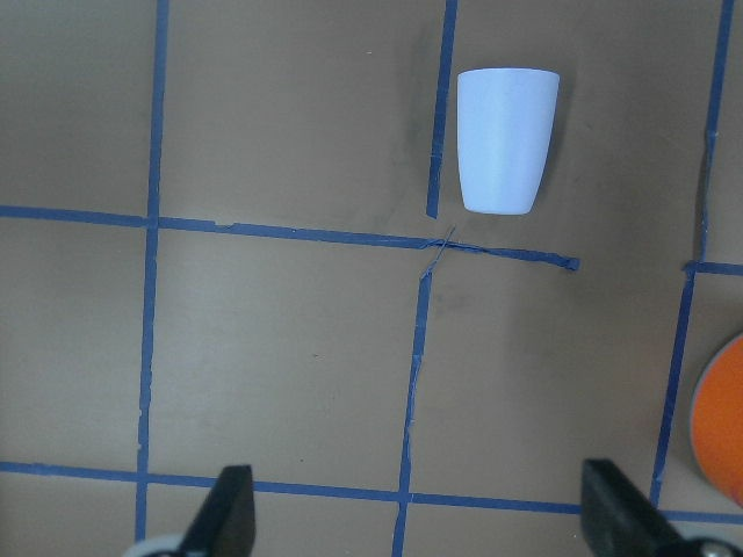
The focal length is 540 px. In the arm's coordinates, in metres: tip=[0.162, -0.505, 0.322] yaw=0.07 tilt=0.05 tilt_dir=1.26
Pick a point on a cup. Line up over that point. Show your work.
Cup: at (504, 103)
Where the gripper would land: (384, 323)
Offset right in the image: about 0.091 m
Offset up in the image: about 0.173 m
Image right, in the arm's axes = (cos(yaw), sin(yaw)) = (cos(0.07), sin(0.07)) = (0.998, 0.070)
Image up, in the arm's axes = (-sin(yaw), cos(yaw)) = (-0.070, 0.998)
Move = offset right * image right + offset up * image up = 0.091 * (0.998, 0.070) + 0.173 * (-0.070, 0.998) = (0.079, 0.179) m
Target = tip + move = (0.162, -0.505) + (0.079, 0.179) = (0.241, -0.326) m
Length of the move = sqrt(0.079^2 + 0.179^2) = 0.196 m
Lined up already (within 0.02 m)? 0.196 >= 0.02, so no
